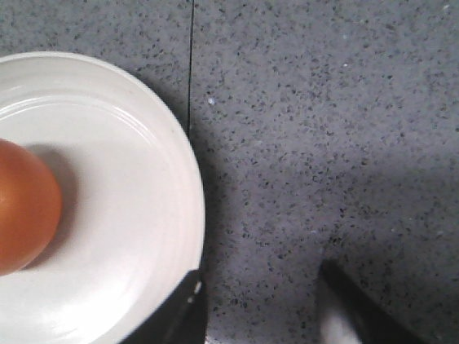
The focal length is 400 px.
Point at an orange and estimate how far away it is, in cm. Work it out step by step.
Position in the image: (24, 215)
Endpoints: (31, 153), (31, 262)
Apparent size = 262 - 153 = 109 px
Physical size: about 5.6 cm
Depth = focal length * physical size / apparent size = 400 * 5.6 / 109 = 20.6 cm
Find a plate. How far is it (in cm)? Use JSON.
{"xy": [139, 205], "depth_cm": 23.1}
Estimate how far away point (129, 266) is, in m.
0.223
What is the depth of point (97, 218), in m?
0.232
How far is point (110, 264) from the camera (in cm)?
22.4
